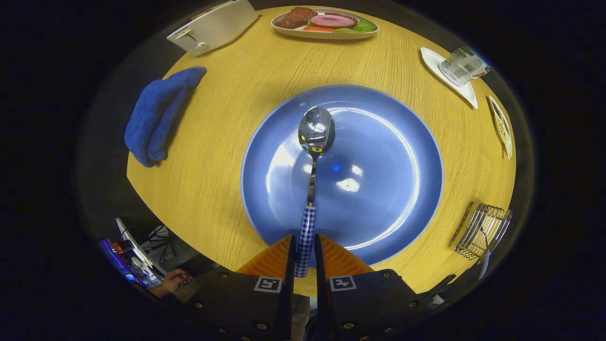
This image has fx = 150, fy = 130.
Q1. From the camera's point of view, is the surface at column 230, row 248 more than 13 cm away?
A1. yes

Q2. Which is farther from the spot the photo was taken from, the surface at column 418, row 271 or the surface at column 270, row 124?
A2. the surface at column 418, row 271

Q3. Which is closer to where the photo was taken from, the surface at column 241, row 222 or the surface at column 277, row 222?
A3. the surface at column 277, row 222

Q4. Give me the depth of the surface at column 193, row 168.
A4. 18.3 cm

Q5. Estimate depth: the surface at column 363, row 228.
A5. 15.7 cm

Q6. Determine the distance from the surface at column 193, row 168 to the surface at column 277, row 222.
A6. 15.5 cm

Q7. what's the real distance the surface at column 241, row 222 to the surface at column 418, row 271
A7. 29.4 cm

